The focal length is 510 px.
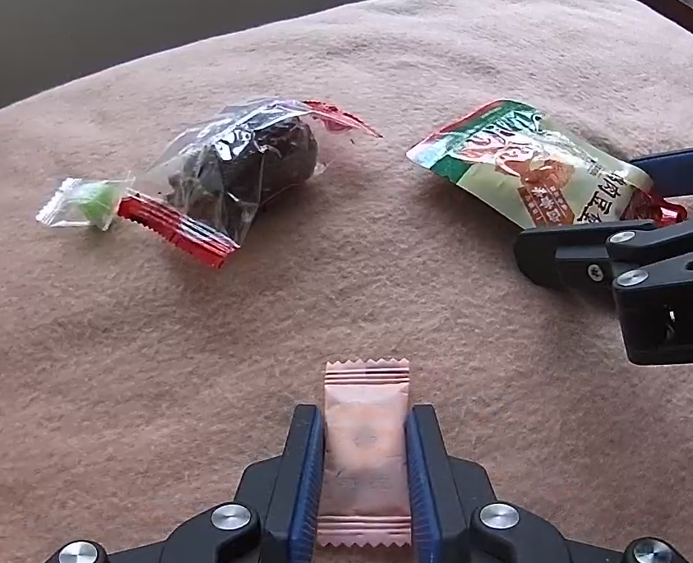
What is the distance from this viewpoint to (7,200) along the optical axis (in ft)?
0.590

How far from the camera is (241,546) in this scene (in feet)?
0.245

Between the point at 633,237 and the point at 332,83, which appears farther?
the point at 332,83

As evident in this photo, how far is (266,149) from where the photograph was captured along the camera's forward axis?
0.492 feet

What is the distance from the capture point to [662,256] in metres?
0.098

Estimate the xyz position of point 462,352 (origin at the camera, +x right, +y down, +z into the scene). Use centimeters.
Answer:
(3.3, 2.0, 14.0)

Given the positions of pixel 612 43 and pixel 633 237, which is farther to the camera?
pixel 612 43

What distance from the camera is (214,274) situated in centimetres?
15.5

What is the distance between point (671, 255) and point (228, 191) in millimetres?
122

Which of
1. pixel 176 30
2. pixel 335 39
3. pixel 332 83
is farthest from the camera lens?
pixel 176 30

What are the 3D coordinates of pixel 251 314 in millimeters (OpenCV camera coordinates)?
(-28, 10, 148)

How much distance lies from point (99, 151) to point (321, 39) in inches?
5.08

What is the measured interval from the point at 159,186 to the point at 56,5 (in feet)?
1.853

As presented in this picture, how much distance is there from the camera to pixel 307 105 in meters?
0.181

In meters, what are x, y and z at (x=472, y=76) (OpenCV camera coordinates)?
(0.061, -0.101, 0.229)

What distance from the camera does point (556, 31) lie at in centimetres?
27.1

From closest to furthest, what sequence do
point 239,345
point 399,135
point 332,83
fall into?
point 239,345
point 399,135
point 332,83

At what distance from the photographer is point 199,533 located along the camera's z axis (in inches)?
2.92

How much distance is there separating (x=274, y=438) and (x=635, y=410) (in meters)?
0.102

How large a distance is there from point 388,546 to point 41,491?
94mm

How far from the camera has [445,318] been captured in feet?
0.482

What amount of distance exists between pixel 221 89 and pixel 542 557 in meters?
0.223

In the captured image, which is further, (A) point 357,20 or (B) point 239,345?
(A) point 357,20
